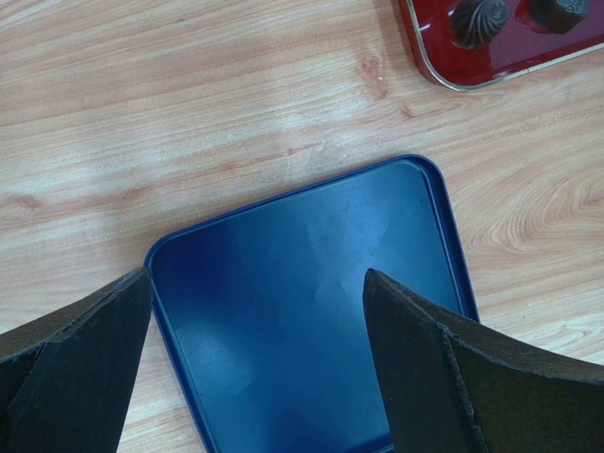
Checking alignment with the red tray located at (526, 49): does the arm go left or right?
right
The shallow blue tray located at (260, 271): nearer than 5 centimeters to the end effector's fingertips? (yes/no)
no
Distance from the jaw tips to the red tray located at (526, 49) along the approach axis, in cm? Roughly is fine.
17
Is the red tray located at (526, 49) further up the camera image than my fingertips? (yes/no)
yes
